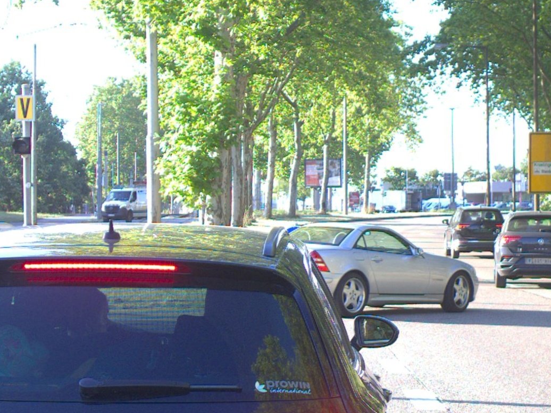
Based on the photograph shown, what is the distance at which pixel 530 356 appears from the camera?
1868cm

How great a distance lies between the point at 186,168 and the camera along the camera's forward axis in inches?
1609

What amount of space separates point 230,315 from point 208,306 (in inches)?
7.6

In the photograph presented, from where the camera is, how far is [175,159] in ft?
134

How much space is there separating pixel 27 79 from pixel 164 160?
15104mm

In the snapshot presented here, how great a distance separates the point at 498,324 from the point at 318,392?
1938cm

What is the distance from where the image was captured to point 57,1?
63.5 meters

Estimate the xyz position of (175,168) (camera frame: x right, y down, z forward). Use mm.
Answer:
(-2241, -846, 40871)

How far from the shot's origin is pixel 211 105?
135ft

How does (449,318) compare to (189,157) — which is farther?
(189,157)

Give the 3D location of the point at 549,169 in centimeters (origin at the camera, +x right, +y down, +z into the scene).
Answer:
(1014, -136, 6745)

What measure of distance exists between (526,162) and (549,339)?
4644 centimetres

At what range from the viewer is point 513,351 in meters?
19.6

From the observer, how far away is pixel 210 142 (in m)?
40.6

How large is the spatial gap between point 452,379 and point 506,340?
524 cm

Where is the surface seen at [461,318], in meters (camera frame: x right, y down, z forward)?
(2.56, 1.53, 25.14)

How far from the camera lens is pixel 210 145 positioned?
4088 centimetres

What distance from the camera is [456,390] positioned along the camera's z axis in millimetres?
15109

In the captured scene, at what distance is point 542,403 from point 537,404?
0.06 metres

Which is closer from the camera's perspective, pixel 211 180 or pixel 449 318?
pixel 449 318
